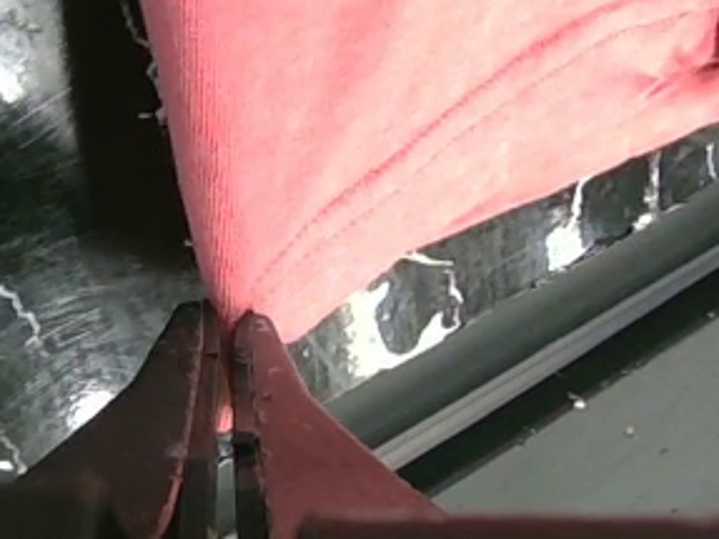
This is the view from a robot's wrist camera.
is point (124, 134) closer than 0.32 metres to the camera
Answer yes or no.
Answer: yes
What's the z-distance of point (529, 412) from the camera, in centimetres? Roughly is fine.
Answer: 26 centimetres
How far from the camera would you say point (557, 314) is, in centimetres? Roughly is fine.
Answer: 26 centimetres
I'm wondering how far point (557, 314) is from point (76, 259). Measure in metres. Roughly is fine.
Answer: 0.14 metres
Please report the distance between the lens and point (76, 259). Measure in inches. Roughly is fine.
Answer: 6 inches
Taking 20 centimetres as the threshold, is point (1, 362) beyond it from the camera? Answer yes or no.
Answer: no
